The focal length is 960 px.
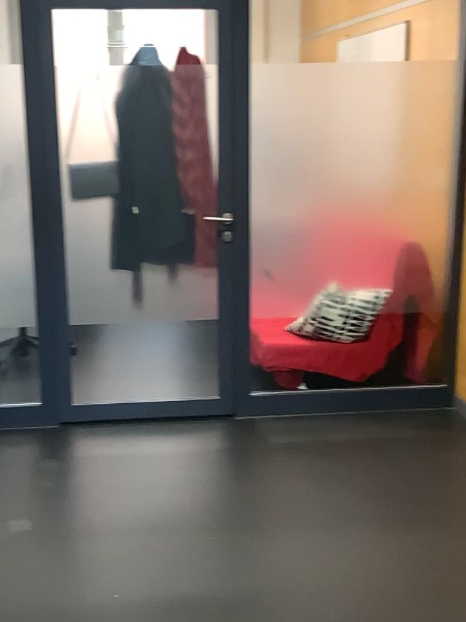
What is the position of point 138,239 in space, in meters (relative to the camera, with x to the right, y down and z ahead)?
(-0.47, -0.35, 4.75)

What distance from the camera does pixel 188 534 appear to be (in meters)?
3.55

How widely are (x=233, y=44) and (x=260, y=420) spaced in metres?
1.84

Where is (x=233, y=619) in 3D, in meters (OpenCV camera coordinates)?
(0.00, 0.95, 2.94)

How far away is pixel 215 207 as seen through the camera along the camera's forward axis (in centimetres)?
477

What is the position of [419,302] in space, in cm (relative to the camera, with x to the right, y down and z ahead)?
(96, -4, 502)

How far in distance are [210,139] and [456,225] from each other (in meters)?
1.25

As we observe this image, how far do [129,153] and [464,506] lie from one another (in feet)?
7.39

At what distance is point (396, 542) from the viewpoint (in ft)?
11.4

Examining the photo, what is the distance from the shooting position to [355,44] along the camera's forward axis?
472cm

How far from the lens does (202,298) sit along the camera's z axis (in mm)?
4856

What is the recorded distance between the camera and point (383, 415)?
4.93 m

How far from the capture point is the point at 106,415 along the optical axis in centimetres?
483

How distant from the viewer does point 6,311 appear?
15.6 feet

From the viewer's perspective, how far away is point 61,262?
4.69 m
